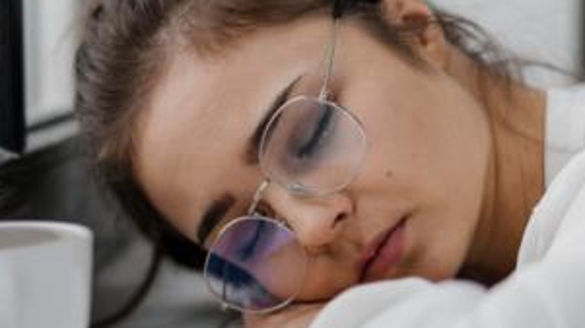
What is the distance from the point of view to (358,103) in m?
1.03

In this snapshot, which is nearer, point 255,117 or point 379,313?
point 379,313

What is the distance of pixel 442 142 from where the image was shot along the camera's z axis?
1056 millimetres

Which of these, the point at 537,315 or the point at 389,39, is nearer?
the point at 537,315

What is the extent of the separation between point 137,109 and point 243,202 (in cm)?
12

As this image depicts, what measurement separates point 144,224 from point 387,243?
276 millimetres

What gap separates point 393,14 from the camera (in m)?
1.14

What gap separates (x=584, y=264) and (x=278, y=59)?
0.40m

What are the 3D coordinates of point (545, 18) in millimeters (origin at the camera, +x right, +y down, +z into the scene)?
(329, -190, 1902)

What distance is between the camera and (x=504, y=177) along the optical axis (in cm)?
114

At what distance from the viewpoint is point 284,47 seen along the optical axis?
104 cm

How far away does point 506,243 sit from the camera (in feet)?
3.85

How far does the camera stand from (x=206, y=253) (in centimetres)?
118

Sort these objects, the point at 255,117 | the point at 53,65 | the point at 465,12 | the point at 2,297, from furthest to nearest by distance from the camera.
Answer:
the point at 465,12
the point at 53,65
the point at 255,117
the point at 2,297

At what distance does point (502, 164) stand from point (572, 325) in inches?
20.1

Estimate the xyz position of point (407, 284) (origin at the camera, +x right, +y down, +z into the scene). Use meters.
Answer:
(0.06, 0.06, 0.76)

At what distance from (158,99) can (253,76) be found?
0.09 meters

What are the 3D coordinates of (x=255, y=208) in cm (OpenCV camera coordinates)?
(-3, 3, 103)

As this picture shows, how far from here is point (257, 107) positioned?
100cm

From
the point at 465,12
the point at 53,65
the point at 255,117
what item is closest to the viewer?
the point at 255,117

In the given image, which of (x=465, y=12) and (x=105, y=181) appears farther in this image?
(x=465, y=12)

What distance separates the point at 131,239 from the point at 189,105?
485 millimetres

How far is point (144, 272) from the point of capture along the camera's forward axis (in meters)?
1.37
